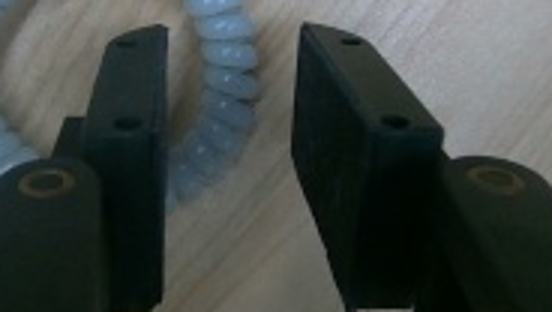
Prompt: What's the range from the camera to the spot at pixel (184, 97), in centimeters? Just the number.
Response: 11.1

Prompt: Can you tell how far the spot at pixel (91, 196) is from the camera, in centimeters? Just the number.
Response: 7.0

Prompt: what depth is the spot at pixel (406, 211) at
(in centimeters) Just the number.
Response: 8.0

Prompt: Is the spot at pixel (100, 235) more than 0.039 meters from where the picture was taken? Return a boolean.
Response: true

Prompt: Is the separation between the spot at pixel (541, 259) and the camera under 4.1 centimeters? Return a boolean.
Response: false

